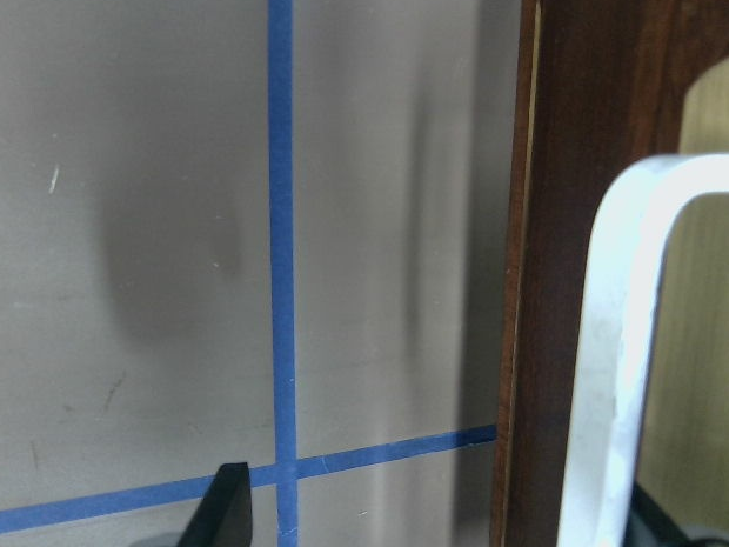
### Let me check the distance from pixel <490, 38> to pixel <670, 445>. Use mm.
191

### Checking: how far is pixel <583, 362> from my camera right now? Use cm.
13.0

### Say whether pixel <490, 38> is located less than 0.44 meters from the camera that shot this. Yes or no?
yes

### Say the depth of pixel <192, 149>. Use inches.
8.6

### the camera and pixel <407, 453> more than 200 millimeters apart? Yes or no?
yes

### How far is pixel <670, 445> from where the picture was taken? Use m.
0.160

